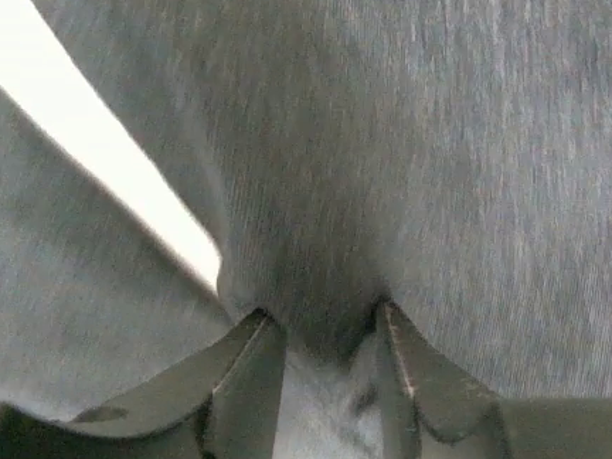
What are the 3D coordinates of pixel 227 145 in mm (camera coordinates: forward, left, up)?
(135, 18, 20)

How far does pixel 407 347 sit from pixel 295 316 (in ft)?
0.199

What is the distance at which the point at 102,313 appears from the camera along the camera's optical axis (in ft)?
0.536

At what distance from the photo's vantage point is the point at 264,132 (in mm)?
133

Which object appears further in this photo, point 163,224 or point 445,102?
point 163,224

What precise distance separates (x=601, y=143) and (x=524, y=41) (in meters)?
0.035

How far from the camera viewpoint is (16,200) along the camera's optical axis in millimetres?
145

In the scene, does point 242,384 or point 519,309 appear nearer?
point 242,384

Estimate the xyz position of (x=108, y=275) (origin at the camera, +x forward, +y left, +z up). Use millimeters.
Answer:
(158, 54, -13)

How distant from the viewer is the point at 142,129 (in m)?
0.136

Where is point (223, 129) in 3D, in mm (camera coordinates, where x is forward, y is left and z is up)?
(133, 19, 23)

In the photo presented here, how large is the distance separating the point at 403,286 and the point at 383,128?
0.048m

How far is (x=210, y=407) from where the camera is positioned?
79 millimetres

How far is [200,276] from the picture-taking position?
0.158 metres

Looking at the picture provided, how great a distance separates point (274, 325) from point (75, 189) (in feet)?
0.203

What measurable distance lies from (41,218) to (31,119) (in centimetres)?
2.7

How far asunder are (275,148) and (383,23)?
0.038 m

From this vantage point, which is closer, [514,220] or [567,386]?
[514,220]

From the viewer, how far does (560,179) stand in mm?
138

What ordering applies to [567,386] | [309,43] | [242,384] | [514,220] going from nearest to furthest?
[242,384]
[309,43]
[514,220]
[567,386]

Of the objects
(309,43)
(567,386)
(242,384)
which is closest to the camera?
(242,384)

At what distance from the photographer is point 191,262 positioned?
15.6 cm

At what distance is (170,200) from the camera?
14.6cm
